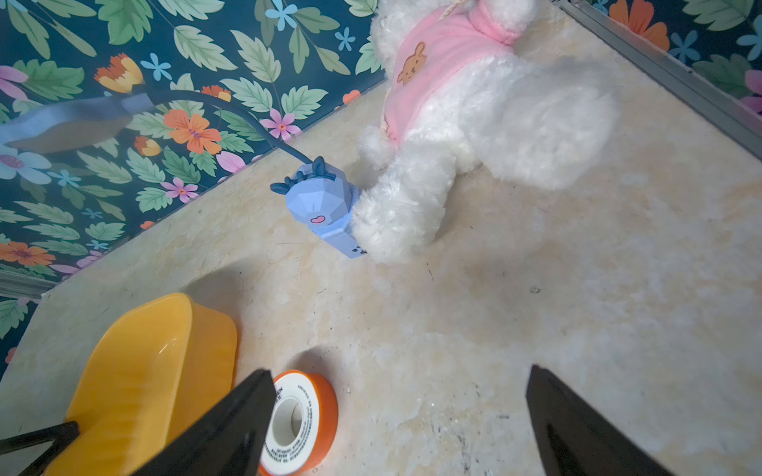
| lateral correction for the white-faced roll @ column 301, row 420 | left |
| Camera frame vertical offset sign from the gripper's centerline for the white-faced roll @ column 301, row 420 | down |
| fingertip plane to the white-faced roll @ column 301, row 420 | 0.076 m |
